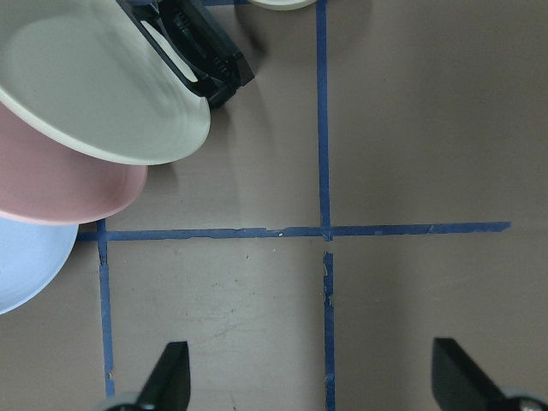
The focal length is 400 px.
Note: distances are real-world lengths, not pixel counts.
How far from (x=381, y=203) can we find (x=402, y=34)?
0.548 ft

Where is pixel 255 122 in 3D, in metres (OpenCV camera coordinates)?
(-0.026, -0.084, 0.407)

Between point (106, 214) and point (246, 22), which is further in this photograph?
point (246, 22)

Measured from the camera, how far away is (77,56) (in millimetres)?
328

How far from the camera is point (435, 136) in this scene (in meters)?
0.401

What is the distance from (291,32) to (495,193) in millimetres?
260

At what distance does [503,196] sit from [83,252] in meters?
0.441

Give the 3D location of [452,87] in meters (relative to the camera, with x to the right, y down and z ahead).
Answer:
(0.170, -0.116, 0.396)

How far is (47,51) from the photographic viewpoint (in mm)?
306

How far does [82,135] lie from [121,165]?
0.109 metres

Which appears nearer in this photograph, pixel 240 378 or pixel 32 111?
pixel 32 111

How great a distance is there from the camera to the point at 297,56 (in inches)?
15.66

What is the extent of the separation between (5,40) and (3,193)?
0.108m

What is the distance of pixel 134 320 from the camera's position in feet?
1.413

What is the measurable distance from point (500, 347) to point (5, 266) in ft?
1.707

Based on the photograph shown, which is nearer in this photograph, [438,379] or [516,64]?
[438,379]

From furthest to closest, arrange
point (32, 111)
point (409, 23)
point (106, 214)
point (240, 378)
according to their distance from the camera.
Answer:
point (240, 378), point (409, 23), point (106, 214), point (32, 111)

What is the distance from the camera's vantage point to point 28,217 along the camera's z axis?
0.276 meters

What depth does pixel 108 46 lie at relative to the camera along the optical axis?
0.361 metres

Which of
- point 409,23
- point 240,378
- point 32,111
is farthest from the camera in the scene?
point 240,378

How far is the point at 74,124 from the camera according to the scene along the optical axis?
271 millimetres

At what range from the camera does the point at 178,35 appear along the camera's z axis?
37.7 cm

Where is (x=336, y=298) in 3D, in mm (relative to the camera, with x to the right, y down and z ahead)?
(58, 98, 418)
